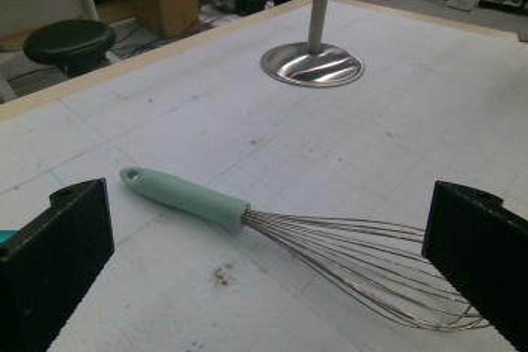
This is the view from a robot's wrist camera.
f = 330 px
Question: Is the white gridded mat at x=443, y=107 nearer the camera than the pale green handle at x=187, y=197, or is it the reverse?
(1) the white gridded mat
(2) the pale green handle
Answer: 2

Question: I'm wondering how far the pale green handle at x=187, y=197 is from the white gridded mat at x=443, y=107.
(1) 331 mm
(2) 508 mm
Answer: 1

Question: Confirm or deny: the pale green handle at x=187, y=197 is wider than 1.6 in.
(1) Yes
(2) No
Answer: 2

